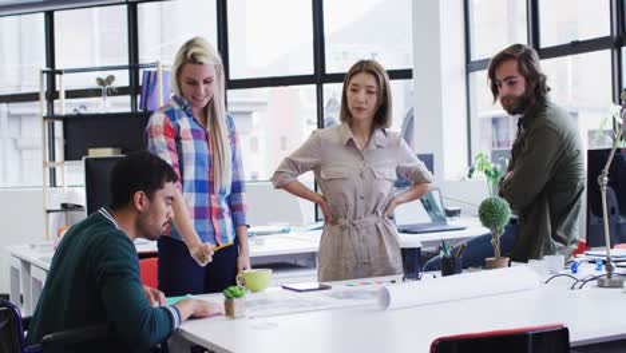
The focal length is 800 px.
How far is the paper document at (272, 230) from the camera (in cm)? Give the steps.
Edges: (248, 231), (292, 228)
Real span ~ 24.4 cm
Span in pixels = sqrt((292 - 248)**2 + (231 - 228)**2) = 44 px
Distance = focal length * real span / span in pixels = 800 * 24.4 / 44 = 443.6 cm
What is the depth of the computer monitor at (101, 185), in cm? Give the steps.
Edges: (89, 156), (89, 215)
Real span ~ 27.3 cm
Span in pixels = 215 - 156 = 59 px
Distance = focal length * real span / span in pixels = 800 * 27.3 / 59 = 370.2 cm
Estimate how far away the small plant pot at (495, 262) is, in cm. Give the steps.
Edges: (485, 263), (508, 262)
Real span ~ 7.5 cm
Span in pixels = sqrt((508 - 485)**2 + (263 - 262)**2) = 23 px
Distance = focal length * real span / span in pixels = 800 * 7.5 / 23 = 260.9 cm
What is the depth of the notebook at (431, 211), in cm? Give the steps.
Edges: (397, 227), (465, 227)
Real span ~ 37.6 cm
Span in pixels = 465 - 397 = 68 px
Distance = focal length * real span / span in pixels = 800 * 37.6 / 68 = 442.4 cm
